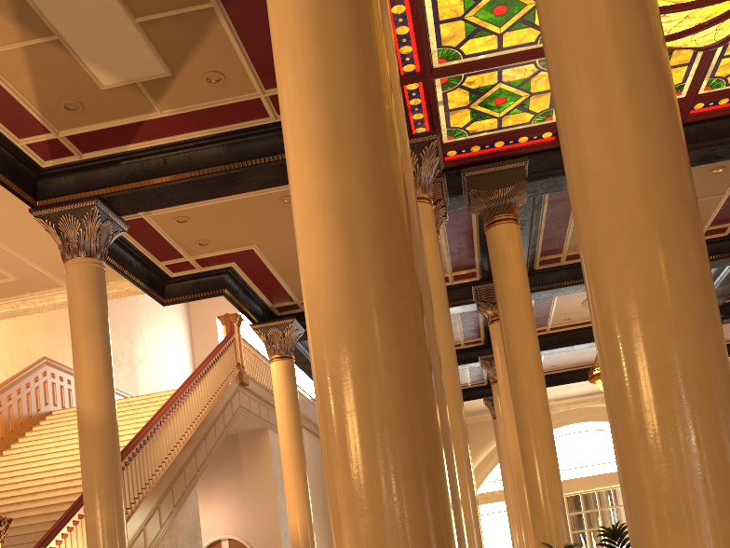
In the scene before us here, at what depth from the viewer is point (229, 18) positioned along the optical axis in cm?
649

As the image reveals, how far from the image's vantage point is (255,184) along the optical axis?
26.8 feet

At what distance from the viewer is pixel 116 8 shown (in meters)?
6.28

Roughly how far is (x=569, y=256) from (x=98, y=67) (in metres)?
7.29

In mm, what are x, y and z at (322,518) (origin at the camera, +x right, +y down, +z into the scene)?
(-1149, 6764, 22018)

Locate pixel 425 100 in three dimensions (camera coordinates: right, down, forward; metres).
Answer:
(0.53, -1.51, 7.70)

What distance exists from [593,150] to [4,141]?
6.40 meters

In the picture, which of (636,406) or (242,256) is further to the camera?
(242,256)

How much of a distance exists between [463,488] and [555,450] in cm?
132

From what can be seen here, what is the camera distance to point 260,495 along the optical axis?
1780 centimetres

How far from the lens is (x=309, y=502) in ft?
36.6

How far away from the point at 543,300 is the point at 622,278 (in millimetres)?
11768

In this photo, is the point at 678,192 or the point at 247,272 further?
the point at 247,272

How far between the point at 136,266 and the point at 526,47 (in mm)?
5247

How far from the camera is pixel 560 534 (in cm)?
718

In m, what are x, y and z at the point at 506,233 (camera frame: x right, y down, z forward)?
(1.40, -0.40, 8.26)

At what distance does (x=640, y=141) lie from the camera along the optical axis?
231 centimetres

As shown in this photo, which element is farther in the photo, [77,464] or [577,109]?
[77,464]

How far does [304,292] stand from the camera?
2421mm

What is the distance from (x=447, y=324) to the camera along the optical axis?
7.27m

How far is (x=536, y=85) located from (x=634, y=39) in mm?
5468

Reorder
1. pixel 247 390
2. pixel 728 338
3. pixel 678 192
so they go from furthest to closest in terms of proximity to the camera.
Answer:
1. pixel 728 338
2. pixel 247 390
3. pixel 678 192

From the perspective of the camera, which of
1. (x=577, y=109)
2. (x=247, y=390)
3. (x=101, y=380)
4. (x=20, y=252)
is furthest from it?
(x=247, y=390)
